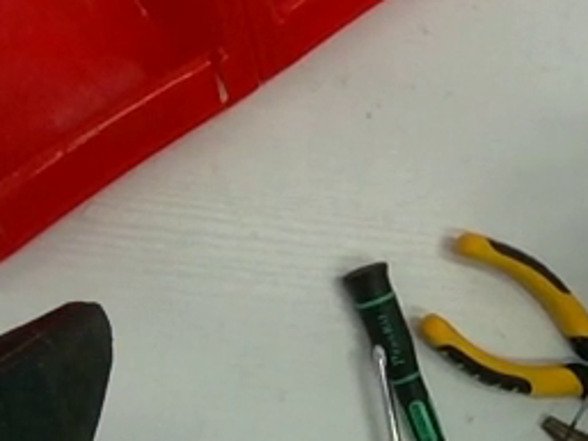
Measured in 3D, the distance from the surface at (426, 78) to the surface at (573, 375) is 14.6 cm.
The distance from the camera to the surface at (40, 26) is 34.2 cm.
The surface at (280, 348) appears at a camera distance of 35.8 cm.
